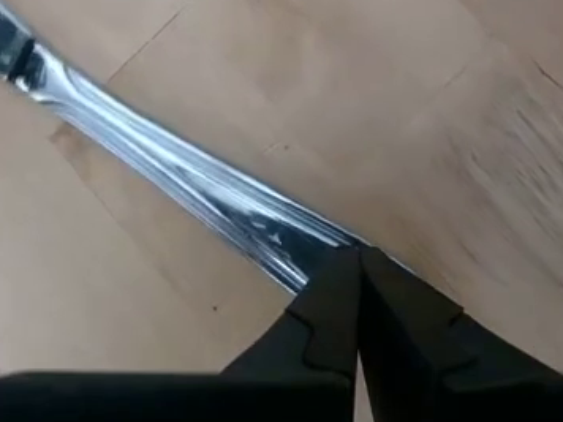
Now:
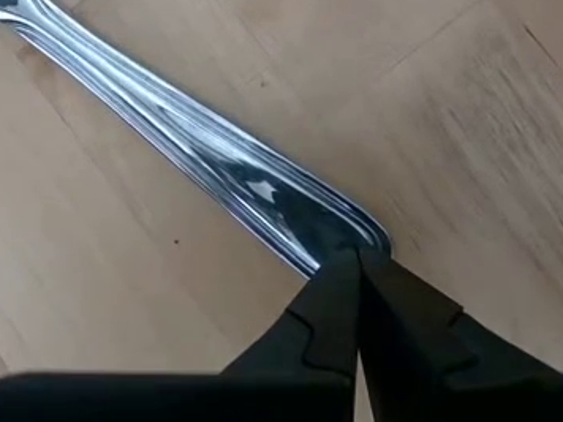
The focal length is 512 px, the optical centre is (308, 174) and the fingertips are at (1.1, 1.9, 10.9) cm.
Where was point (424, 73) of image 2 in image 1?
[444, 121]
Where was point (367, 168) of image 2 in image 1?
[396, 219]
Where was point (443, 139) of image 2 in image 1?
[470, 186]
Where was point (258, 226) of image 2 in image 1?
[285, 276]
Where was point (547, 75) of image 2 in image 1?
out of view
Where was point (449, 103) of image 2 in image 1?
[472, 148]
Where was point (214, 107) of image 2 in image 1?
[237, 166]
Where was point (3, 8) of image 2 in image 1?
[43, 90]
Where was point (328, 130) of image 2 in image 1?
[353, 186]
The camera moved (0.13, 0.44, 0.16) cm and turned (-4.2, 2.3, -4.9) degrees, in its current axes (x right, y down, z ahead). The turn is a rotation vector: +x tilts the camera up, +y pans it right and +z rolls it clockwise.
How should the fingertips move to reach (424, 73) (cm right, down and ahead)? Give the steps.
In image 1: (444, 121)
Lens distortion: small
Without the rotation = (444, 121) rotated by (4.2, -2.3, 4.9) degrees = (429, 94)
Parallax in y = 94 − 73 = 21 px
Pixels from centre = 94 − 174 = -80 px
Depth = (focal length × move down − pixels from centre × move ahead) ÷ parallax = (512 × 0.44 − (-80) × 0.16) ÷ 21 = (225.28 − (-12.8)) ÷ 21 = 238.08 ÷ 21 = 11.3 cm
Right of the camera = (x − centre x) × depth ÷ focal length = (424 − 308) × 11.3 ÷ 512 = 2.6 cm
Down from the camera = (y − centre y) × depth ÷ focal length = (73 − 174) × 11.3 ÷ 512 = -2.2 cm
Offset = (right, down, depth) − fingertips = (2.6, -2.2, 11.3) − (1.1, 1.9, 10.9) = (1.5, -4.1, 0.4) cm
Between the fingers? no
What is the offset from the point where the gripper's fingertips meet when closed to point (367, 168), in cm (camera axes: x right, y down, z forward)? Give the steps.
In image 1: (396, 219)
Lens distortion: small
Without the rotation = (396, 219) rotated by (4.2, -2.3, 4.9) degrees = (372, 188)
Parallax in y = 188 − 168 = 20 px
Pixels from centre = 188 − 174 = 14 px
Depth = (focal length × move down − pixels from centre × move ahead) ÷ parallax = (512 × 0.44 − 14 × 0.16) ÷ 20 = (225.28 − 2.24) ÷ 20 = 223.04 ÷ 20 = 11.2 cm
Right of the camera = (x − centre x) × depth ÷ focal length = (367 − 308) × 11.2 ÷ 512 = 1.3 cm
Down from the camera = (y − centre y) × depth ÷ focal length = (168 − 174) × 11.2 ÷ 512 = -0.1 cm
Offset = (right, down, depth) − fingertips = (1.3, -0.1, 11.2) − (1.1, 1.9, 10.9) = (0.2, -2.0, 0.3) cm
Between the fingers? maybe
